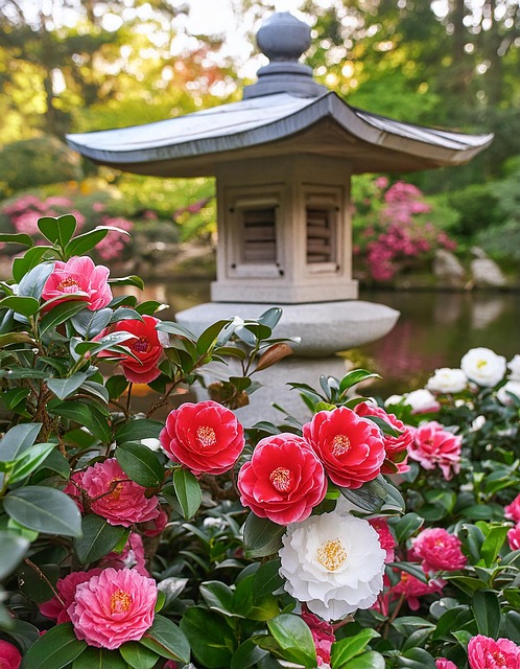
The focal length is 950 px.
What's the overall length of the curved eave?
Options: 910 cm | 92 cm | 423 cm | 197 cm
92 cm
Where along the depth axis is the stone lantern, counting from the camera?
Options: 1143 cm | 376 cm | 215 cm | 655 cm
215 cm
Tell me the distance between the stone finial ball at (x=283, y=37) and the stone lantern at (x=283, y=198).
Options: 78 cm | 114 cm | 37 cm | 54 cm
37 cm
